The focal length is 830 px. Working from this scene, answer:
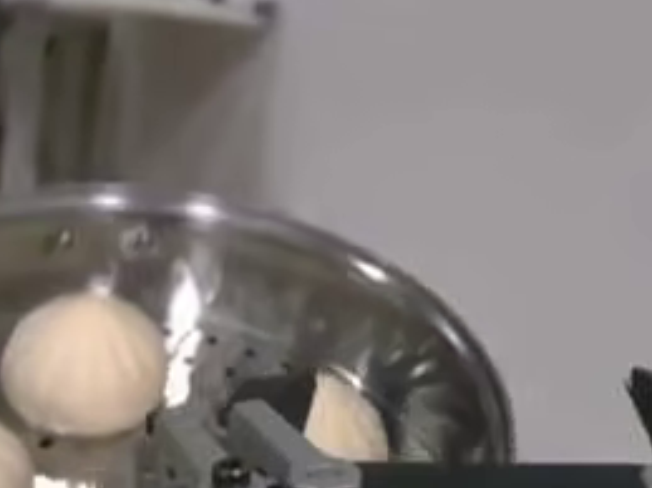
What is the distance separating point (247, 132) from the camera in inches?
42.04

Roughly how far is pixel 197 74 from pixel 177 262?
79.7 centimetres

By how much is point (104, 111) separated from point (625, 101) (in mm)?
1301

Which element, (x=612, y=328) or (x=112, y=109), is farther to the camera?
(x=112, y=109)

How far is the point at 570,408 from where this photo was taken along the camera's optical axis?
574 mm

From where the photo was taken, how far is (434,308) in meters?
0.41

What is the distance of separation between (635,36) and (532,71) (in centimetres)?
10.1

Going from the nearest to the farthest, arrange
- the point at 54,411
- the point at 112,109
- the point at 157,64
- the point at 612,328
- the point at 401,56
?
1. the point at 54,411
2. the point at 612,328
3. the point at 401,56
4. the point at 157,64
5. the point at 112,109

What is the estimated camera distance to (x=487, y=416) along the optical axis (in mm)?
356

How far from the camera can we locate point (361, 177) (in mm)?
827

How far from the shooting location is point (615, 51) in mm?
531

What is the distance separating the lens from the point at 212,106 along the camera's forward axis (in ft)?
3.84

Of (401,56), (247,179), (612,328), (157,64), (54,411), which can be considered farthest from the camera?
(157,64)

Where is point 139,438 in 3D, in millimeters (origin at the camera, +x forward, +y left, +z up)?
(408, 85, -91)

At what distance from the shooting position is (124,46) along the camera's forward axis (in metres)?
1.56

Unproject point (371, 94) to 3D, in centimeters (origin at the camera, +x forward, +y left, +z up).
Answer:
(80.9, -4.6, 14.8)

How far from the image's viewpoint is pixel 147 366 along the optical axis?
1.344 feet

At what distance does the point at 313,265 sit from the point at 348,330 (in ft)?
0.14

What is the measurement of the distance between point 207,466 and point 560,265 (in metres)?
0.47

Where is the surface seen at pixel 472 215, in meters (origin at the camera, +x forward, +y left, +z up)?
(0.675, -0.122, 0.024)

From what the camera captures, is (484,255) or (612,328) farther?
(484,255)

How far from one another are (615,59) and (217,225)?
0.933ft

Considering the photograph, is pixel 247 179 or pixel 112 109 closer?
pixel 247 179
